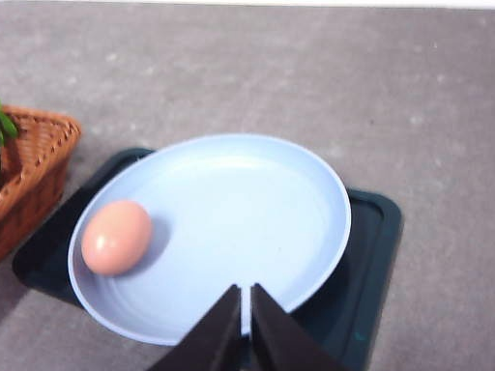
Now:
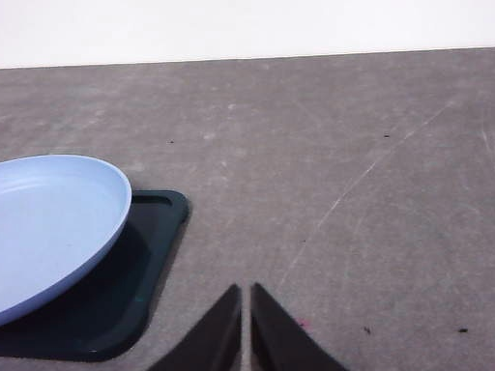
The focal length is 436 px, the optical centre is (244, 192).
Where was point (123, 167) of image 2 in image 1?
[321, 152]
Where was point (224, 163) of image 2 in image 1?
[438, 162]
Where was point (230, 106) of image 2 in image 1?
[440, 78]
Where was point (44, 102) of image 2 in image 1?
[231, 52]
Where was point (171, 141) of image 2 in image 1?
[371, 121]
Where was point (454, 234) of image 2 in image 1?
out of view
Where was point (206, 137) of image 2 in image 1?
[413, 121]
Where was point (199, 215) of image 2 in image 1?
[413, 232]
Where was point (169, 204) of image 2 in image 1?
[380, 214]
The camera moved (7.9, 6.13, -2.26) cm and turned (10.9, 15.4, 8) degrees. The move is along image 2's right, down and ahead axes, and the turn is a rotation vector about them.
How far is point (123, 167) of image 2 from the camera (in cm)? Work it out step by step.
Match in image 1: (321, 152)
Lens distortion: small
Corrected for the turn = (321, 152) rotated by (-10.9, -15.4, -8) degrees = (202, 233)
Parallax in x = 202 - 123 = 79 px
Pixels from centre = 202 - 244 = -42 px
Depth = (focal length × move right - pixels from centre × move ahead) / parallax = (436 × 7.9 - (-42) × (-2.26)) / 79 = (3444.4 - 94.92) / 79 = 3349.48 / 79 = 42.4 cm
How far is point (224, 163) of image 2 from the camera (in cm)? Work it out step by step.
Match in image 1: (438, 162)
Lens distortion: small
Corrected for the turn = (438, 162) rotated by (-10.9, -15.4, -8) degrees = (310, 228)
Parallax in x = 310 - 224 = 86 px
Pixels from centre = 310 - 244 = 66 px
Depth = (focal length × move right - pixels from centre × move ahead) / parallax = (436 × 7.9 - 66 × (-2.26)) / 86 = (3444.4 - (-149.16)) / 86 = 3593.56 / 86 = 41.8 cm
